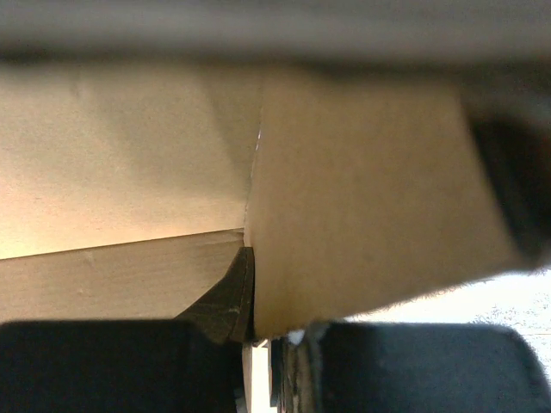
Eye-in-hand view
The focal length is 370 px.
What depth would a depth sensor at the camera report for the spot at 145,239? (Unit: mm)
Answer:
196
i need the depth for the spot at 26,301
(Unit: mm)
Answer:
191
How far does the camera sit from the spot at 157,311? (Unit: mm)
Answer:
191
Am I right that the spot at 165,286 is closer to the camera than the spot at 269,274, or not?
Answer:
no
